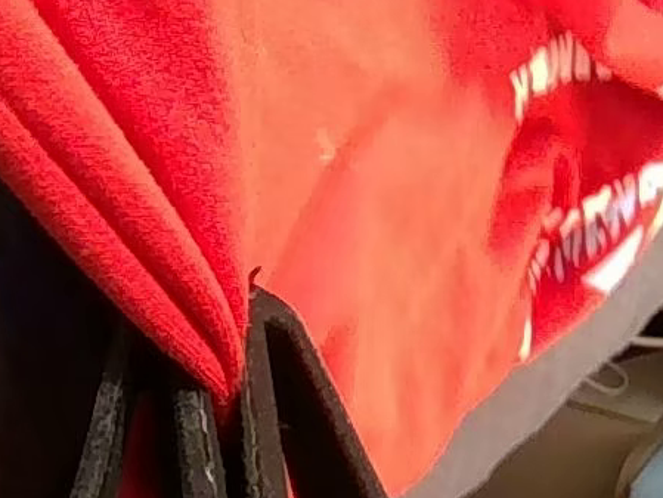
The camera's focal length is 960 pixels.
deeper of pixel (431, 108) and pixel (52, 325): pixel (431, 108)
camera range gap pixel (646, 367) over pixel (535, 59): 108.1 cm
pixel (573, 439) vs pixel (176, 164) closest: pixel (176, 164)
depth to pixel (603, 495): 122.4 cm
